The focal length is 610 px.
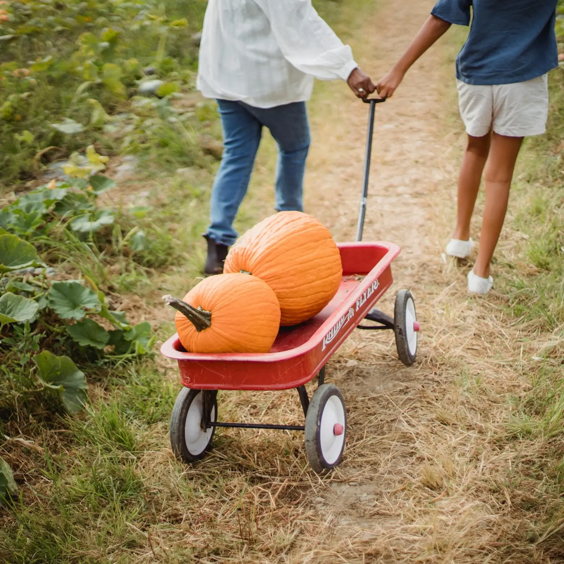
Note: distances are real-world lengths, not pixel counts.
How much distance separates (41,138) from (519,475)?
397 centimetres

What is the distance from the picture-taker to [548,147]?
14.5 ft

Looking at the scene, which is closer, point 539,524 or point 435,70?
point 539,524

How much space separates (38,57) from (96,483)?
14.4 feet

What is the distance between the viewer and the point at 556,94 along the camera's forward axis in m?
4.62

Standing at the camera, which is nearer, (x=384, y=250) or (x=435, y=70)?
(x=384, y=250)

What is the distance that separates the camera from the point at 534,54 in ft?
8.99

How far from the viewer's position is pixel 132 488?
2.15m

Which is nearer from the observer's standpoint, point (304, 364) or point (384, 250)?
point (304, 364)

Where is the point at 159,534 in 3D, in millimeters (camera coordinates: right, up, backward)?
(-391, -807, -1957)

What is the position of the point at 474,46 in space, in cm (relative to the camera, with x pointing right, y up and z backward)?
(89, 109, -283)

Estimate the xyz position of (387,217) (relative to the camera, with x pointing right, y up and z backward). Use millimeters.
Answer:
(716, 443, -4184)

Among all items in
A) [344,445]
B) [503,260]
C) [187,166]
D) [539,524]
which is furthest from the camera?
[187,166]

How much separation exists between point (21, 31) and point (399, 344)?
460 centimetres

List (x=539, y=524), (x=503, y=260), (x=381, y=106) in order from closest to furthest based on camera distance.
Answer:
1. (x=539, y=524)
2. (x=503, y=260)
3. (x=381, y=106)

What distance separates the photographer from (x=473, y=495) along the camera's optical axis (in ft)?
6.60

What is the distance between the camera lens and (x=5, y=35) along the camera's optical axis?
527 cm

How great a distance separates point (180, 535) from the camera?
1.96 m

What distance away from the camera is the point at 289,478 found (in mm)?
2182

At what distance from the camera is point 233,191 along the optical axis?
3326 mm

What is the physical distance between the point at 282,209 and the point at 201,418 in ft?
5.23

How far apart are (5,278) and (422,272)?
220 cm

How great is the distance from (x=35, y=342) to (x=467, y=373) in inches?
72.4
